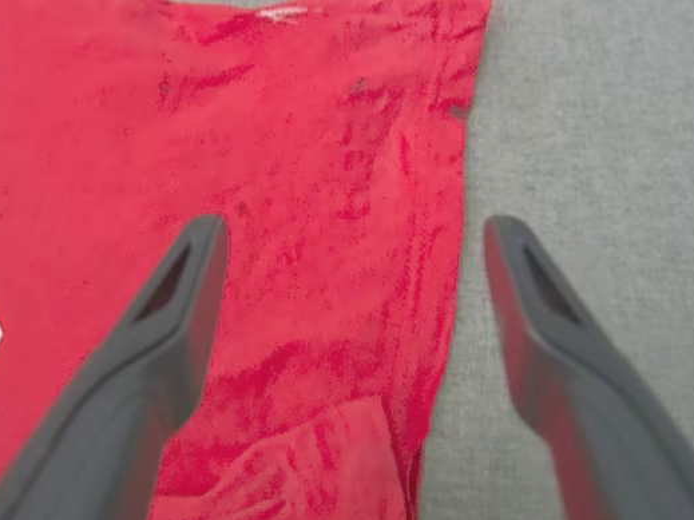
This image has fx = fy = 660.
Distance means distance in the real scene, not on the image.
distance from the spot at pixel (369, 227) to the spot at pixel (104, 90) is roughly 11.7 cm
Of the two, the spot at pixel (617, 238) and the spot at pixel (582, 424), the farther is the spot at pixel (617, 238).
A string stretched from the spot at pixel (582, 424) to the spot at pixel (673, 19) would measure 24.5 cm.
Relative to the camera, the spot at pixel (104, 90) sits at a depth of 24.5 cm.
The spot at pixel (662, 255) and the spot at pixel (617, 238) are 1.5 cm apart.
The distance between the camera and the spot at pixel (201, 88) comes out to 24.4 cm.
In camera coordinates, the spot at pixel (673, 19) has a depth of 25.9 cm.
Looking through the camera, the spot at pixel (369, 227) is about 22.0 cm away.
